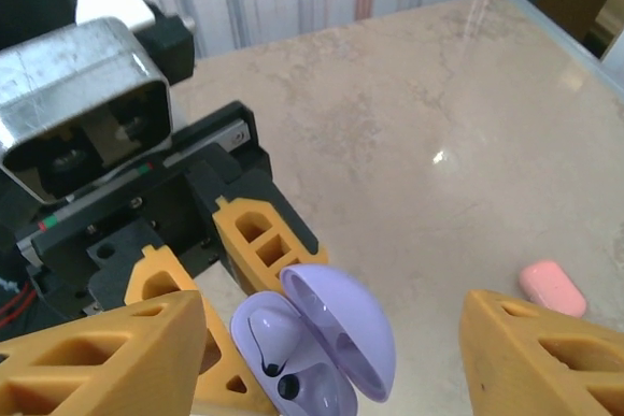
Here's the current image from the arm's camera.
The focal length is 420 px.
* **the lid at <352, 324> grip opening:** 20 millimeters
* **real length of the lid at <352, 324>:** 40 millimeters
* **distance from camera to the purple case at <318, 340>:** 126 millimeters
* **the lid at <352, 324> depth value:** 117 millimeters
